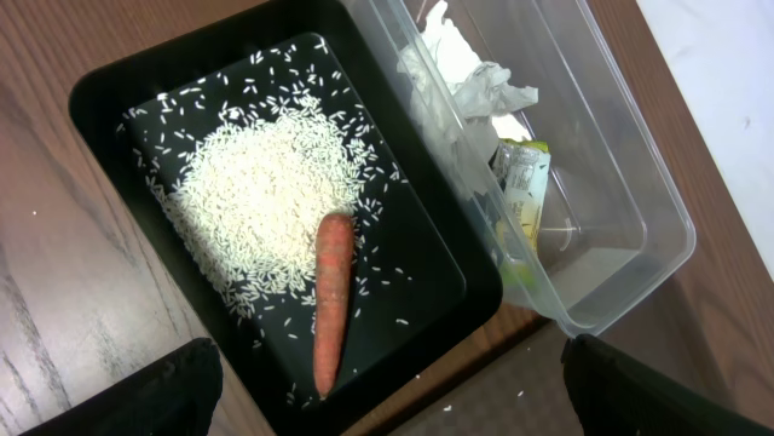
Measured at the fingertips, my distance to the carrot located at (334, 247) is 7.2 inches.
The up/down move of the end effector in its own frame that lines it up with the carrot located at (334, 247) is 2.6 inches down.
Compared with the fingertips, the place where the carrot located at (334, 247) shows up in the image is higher.
